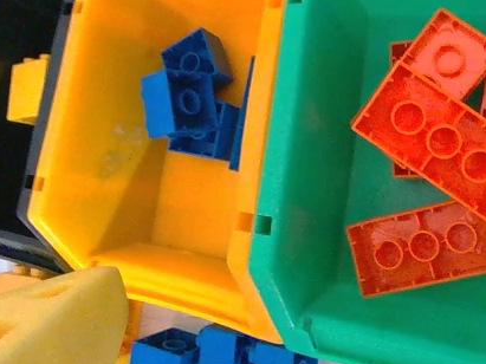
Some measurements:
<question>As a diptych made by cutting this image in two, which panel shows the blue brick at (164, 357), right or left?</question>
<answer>left</answer>
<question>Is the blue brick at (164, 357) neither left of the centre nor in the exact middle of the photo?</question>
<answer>no</answer>
